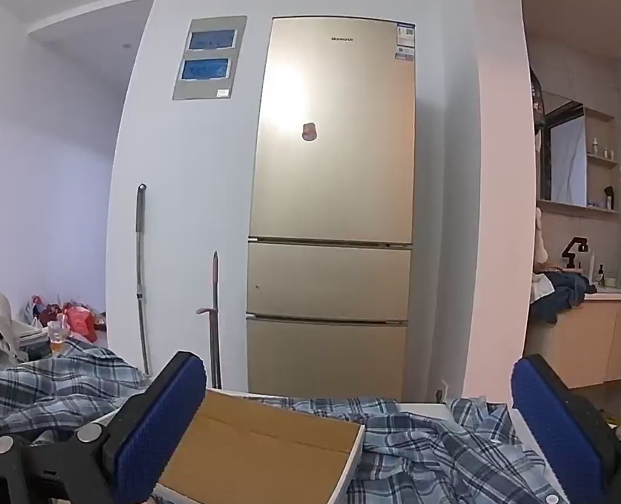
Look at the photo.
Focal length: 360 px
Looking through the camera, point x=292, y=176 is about 114 centimeters away.
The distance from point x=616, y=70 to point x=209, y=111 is 248 centimeters.
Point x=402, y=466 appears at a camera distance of 32 centimeters.
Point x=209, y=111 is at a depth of 167 centimeters.
